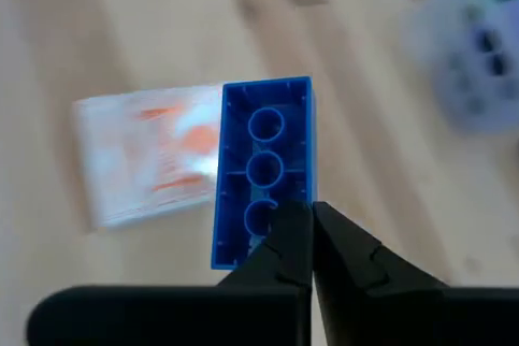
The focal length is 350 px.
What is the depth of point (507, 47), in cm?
23.3
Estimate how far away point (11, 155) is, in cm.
17.7
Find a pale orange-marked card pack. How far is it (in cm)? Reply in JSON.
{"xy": [147, 130], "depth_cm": 18.6}
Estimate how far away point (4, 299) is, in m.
0.160
